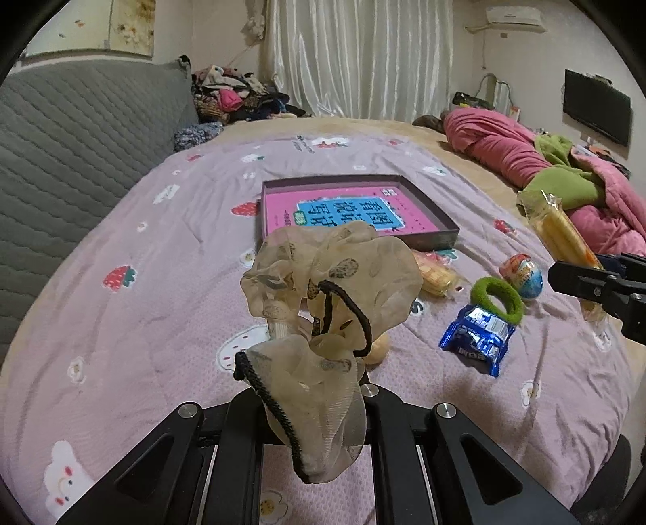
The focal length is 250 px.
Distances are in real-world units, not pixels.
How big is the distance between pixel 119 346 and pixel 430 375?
332 millimetres

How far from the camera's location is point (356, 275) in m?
0.09

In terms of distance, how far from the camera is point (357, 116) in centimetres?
228.7

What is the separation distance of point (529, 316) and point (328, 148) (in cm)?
71.3

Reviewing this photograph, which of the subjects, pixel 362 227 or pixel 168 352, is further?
pixel 168 352

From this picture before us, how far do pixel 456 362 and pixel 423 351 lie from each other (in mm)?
37

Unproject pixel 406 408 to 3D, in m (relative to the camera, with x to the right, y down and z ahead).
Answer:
(0.030, 0.045, 0.074)

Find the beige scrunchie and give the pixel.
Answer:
(323, 307)

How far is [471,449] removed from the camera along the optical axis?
5.0 cm

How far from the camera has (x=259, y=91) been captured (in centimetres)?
155.9

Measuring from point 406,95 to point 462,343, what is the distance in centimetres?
309.7

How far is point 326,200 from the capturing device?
46.3cm

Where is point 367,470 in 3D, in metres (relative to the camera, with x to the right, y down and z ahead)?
(0.036, 0.146, 0.143)

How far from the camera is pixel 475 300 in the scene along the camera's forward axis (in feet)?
0.84

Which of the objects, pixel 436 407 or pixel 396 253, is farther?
pixel 396 253

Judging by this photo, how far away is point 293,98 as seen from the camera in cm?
201.5

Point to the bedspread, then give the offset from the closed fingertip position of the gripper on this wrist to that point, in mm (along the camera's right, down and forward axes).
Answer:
(170, 323), offset (-168, 18, 112)

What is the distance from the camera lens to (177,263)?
0.32 metres

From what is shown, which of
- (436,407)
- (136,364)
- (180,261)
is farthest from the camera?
(180,261)
